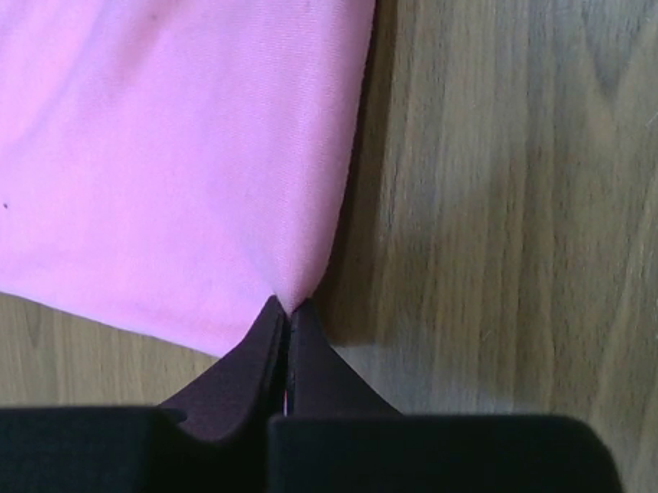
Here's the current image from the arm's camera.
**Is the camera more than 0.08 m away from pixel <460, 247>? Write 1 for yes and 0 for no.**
1

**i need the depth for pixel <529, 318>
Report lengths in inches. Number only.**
5.5

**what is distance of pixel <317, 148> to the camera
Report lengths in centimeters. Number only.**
14.8

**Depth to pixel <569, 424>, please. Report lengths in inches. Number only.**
1.3

